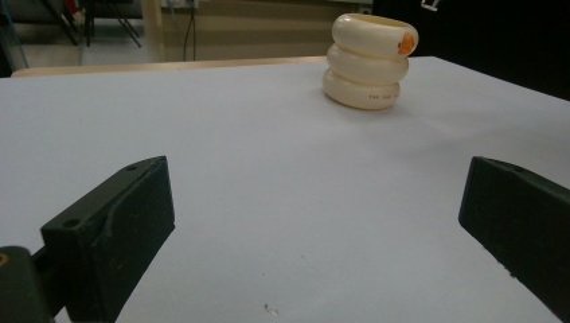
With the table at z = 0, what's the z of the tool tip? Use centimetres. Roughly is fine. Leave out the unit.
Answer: 7
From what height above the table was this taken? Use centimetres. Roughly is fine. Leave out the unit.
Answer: 14
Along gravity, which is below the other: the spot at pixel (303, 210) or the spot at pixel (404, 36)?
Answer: spot at pixel (303, 210)
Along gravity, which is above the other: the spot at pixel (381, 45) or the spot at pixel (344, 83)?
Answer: spot at pixel (381, 45)
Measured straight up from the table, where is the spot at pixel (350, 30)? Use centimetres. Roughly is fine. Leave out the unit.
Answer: 9
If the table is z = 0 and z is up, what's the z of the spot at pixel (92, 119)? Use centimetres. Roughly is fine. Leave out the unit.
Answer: 0
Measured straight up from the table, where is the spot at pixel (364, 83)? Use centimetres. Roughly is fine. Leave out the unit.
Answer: 3
